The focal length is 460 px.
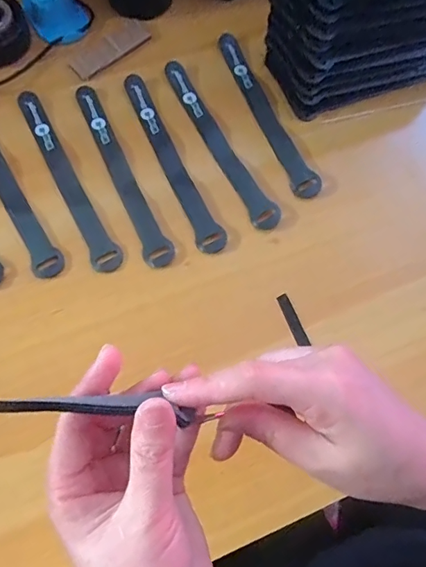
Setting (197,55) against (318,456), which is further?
(197,55)

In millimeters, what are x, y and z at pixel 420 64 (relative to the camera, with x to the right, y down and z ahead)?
(214, -225, 480)

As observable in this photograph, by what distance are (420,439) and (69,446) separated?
0.169 meters

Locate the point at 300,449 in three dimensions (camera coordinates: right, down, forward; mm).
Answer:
(43, 81, 226)

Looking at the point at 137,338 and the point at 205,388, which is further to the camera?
the point at 137,338

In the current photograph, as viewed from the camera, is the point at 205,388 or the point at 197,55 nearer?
the point at 205,388

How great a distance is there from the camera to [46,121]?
1.497 ft

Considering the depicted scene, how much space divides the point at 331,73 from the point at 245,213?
15.2cm

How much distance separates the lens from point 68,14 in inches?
19.14

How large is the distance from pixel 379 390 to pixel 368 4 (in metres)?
0.341

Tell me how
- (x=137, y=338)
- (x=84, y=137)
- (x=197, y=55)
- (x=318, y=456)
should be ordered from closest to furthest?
(x=318, y=456) → (x=137, y=338) → (x=84, y=137) → (x=197, y=55)

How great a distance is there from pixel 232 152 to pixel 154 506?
0.334m

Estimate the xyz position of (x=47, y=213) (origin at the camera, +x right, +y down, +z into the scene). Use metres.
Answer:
(-0.147, -0.063, 0.415)

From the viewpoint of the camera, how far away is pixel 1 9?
47.5 centimetres

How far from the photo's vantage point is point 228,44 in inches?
19.80

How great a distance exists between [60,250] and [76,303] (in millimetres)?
50

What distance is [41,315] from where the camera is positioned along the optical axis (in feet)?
1.256

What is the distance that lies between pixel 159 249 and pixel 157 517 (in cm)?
24.0

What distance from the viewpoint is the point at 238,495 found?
0.338m

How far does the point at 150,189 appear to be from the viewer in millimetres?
426

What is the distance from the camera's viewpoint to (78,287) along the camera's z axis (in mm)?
390

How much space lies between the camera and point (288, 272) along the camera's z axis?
40.0cm

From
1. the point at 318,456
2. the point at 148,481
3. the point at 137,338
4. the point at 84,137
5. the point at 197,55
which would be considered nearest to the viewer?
the point at 148,481
